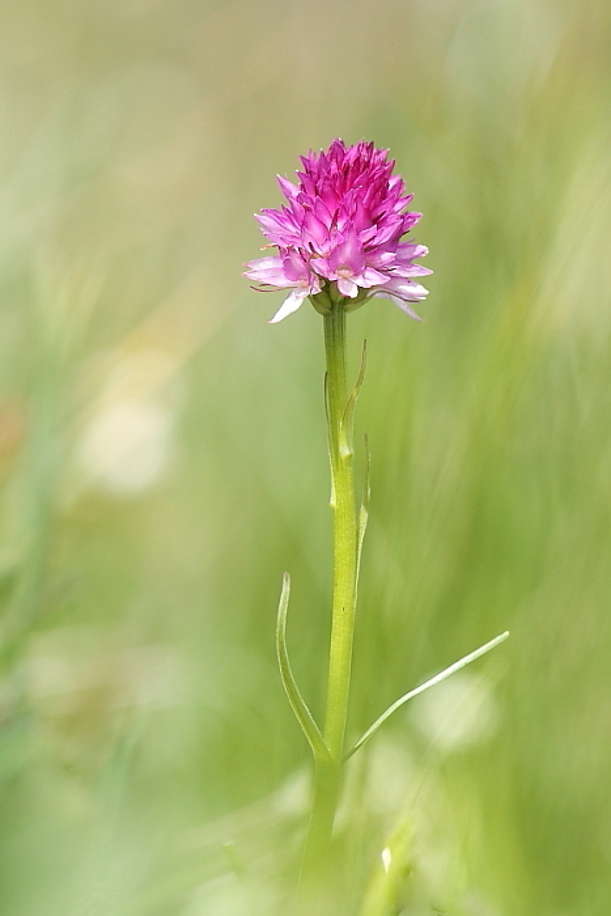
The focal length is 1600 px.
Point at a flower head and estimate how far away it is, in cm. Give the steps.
Pixel: (342, 233)
Endpoints: (278, 321), (391, 160)
Size in pixels = √((391 - 278)² + (321 - 160)²) = 197 px
Physical size ≈ 2.7 cm
Depth = focal length · physical size / size in pixels = 1600 · 2.7 / 197 = 21.9 cm
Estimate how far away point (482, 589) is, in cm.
26.4
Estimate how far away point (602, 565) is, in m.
0.25
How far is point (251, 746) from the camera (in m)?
0.25
